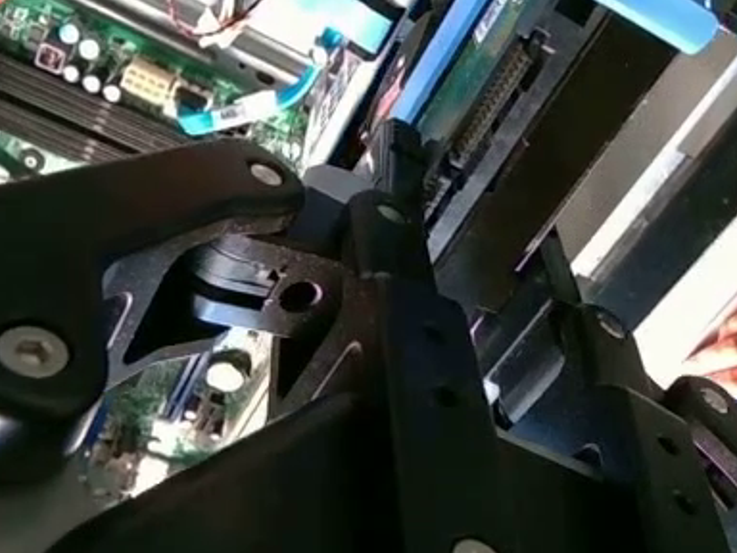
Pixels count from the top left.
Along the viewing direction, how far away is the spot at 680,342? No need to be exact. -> roughly 45 centimetres
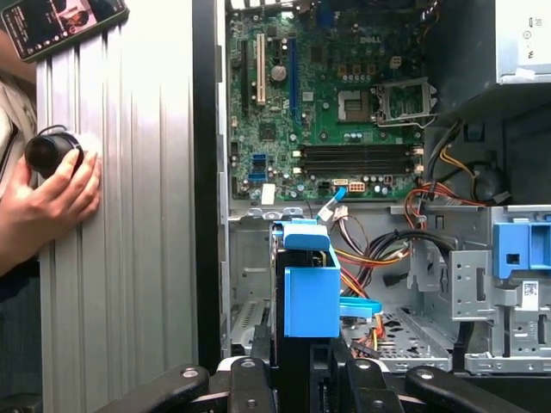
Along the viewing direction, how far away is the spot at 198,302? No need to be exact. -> roughly 28 centimetres
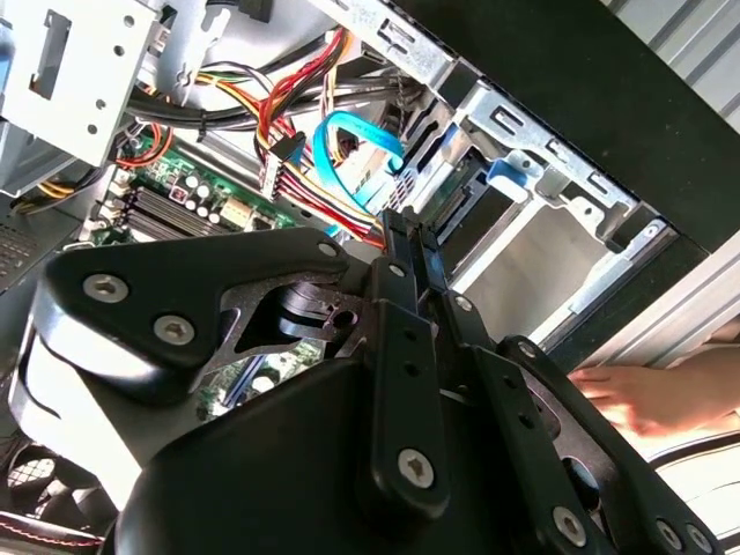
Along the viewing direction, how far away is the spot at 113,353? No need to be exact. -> roughly 7 centimetres
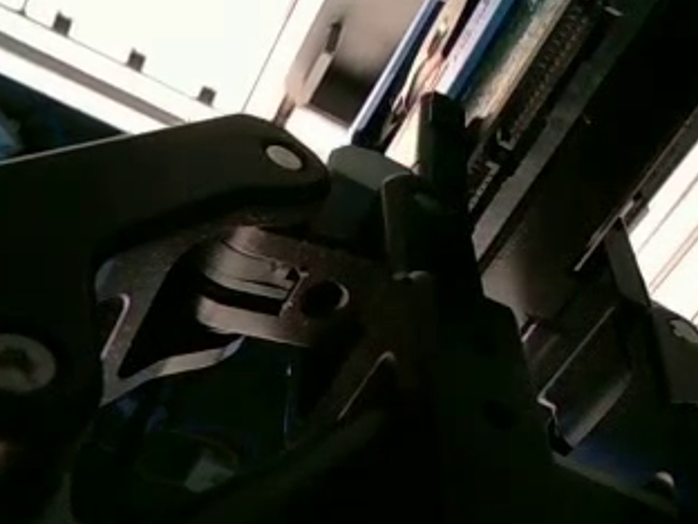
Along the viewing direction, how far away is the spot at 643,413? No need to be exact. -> roughly 11 centimetres
